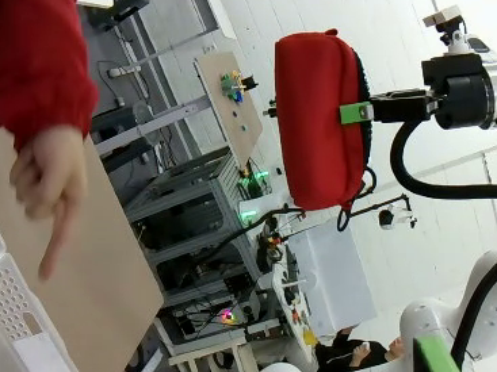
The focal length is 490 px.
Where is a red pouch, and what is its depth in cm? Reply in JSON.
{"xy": [317, 68], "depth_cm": 52.7}
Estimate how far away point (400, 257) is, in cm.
427.9
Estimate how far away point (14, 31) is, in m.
0.415
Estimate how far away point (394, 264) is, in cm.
430.5
